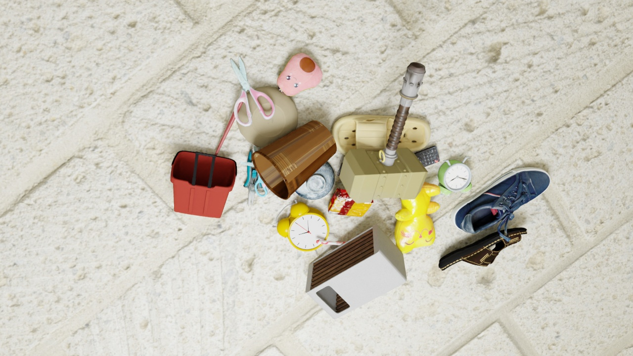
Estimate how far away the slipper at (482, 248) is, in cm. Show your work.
Edges: (440, 270), (526, 230)
Real size parallel to the image plane ≈ 26.3 cm
Apparent size = sqrt((526 - 440)^2 + (270 - 230)^2) = 95 px
Focal length ≈ 450 px
Distance from the camera = focal length * real size / apparent size = 450 * 26.3 / 95 = 124.6 cm
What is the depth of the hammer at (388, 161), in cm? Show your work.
Edges: (409, 64), (411, 199)
Real size parallel to the image plane ≈ 30.5 cm
Apparent size = sqrt((411 - 409)^2 + (199 - 64)^2) = 135 px
Distance from the camera = focal length * real size / apparent size = 450 * 30.5 / 135 = 101.7 cm
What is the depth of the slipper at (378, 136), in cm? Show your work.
Edges: (332, 134), (430, 132)
Real size parallel to the image plane ≈ 24.7 cm
Apparent size = sqrt((430 - 332)^2 + (134 - 132)^2) = 98 px
Distance from the camera = focal length * real size / apparent size = 450 * 24.7 / 98 = 113.4 cm
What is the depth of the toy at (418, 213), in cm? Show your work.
Edges: (424, 182), (415, 248)
Real size parallel to the image plane ≈ 17.6 cm
Apparent size = sqrt((424 - 415)^2 + (248 - 182)^2) = 67 px
Distance from the camera = focal length * real size / apparent size = 450 * 17.6 / 67 = 118.2 cm
